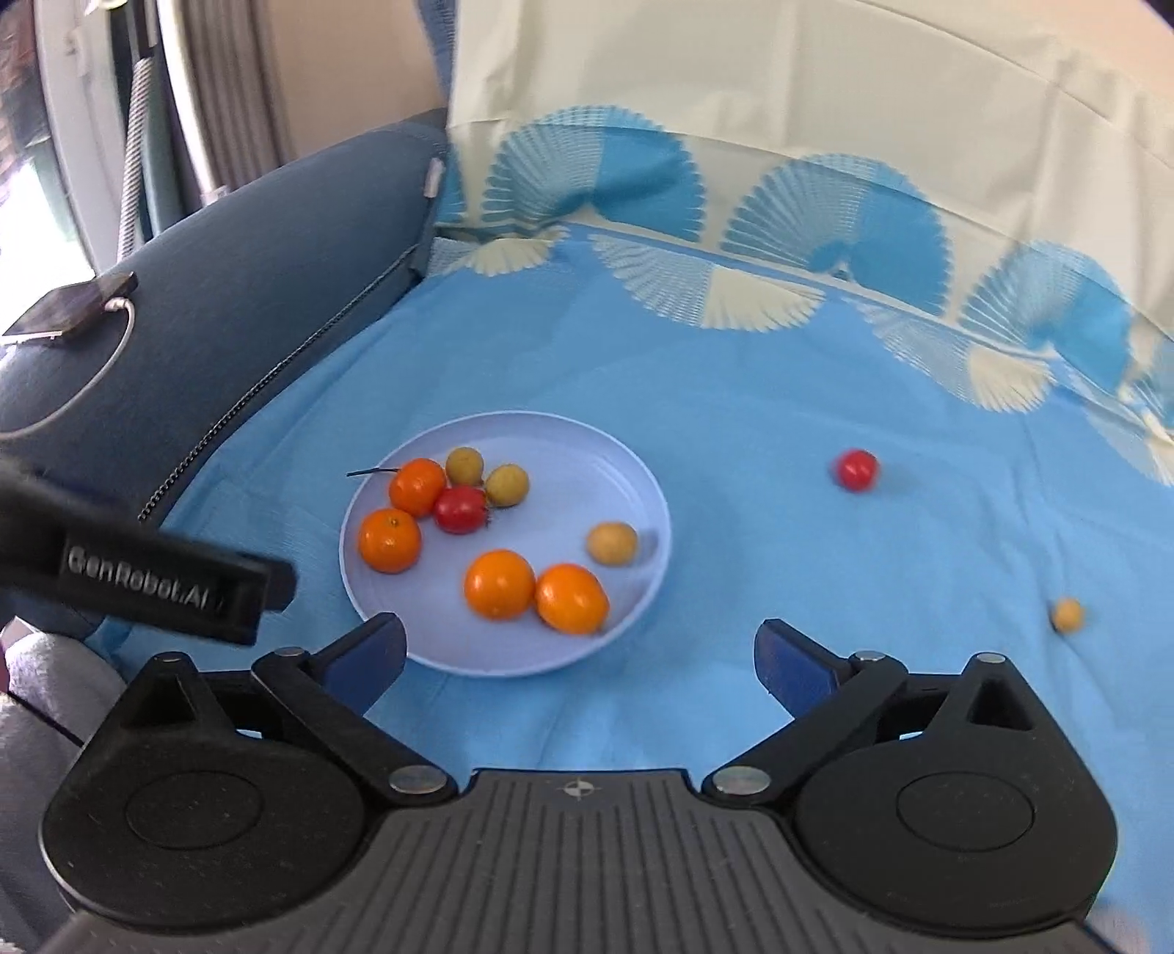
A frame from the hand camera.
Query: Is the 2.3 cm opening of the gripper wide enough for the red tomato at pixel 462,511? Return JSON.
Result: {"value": false}
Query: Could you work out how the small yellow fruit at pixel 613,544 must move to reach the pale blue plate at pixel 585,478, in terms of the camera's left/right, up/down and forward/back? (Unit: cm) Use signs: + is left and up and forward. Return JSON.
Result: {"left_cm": 1.6, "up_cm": 3.9, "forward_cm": 4.6}
